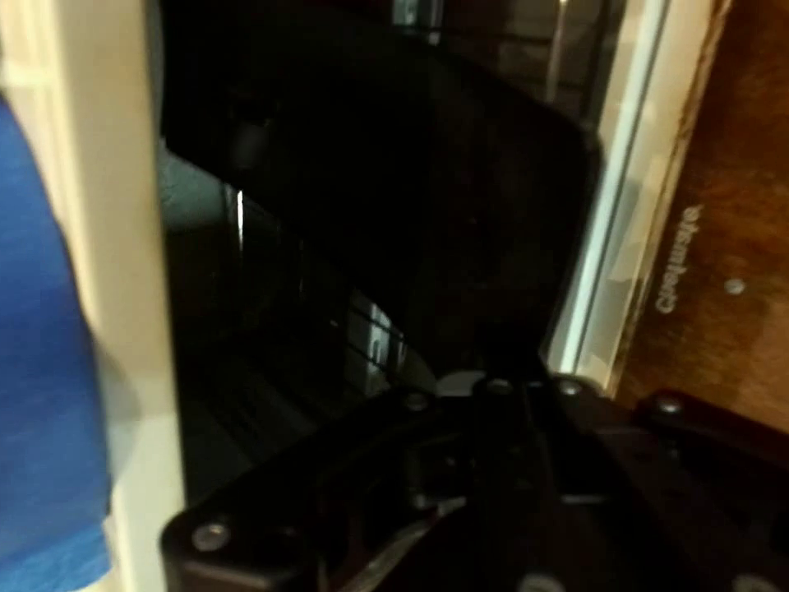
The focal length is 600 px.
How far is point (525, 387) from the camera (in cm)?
13.1
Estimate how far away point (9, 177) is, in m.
0.109
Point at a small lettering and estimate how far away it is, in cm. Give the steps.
Pixel: (677, 263)
Opposite edges: (662, 314), (695, 205)
Apparent size = √((695 − 662)² + (314 − 205)²) = 114 px
Real size ≈ 3.9 cm
Depth = focal length × real size / apparent size = 600 × 3.9 / 114 = 20.5 cm
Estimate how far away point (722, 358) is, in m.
0.222
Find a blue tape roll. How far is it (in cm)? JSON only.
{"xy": [13, 329], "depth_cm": 10.4}
